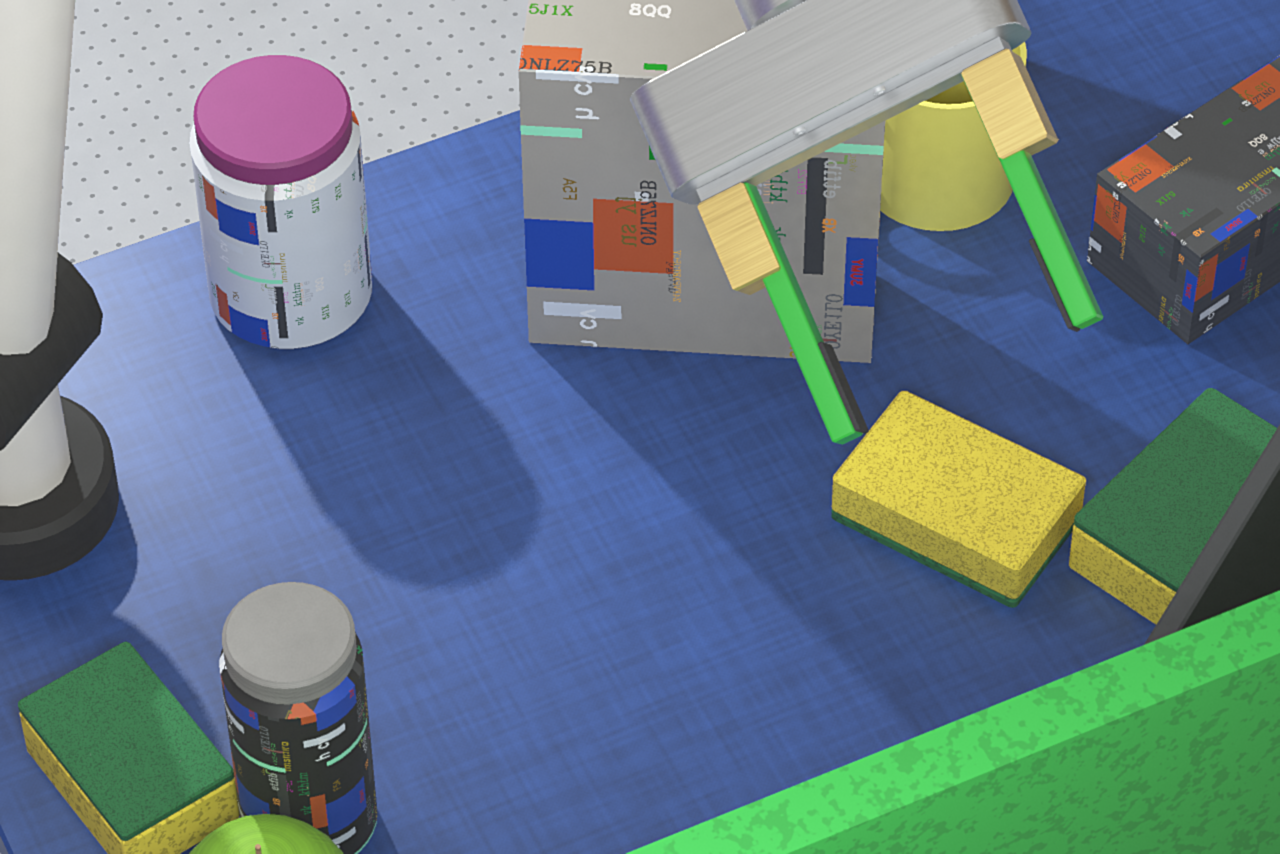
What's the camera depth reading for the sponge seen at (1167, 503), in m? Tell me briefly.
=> In this image, the depth of the sponge seen at (1167, 503) is roughly 1.95m.
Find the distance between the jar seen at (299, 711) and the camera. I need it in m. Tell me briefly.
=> The jar seen at (299, 711) has a depth from the camera of 1.77m.
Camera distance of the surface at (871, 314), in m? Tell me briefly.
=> In this image, the depth of the surface at (871, 314) is roughly 2.03m.
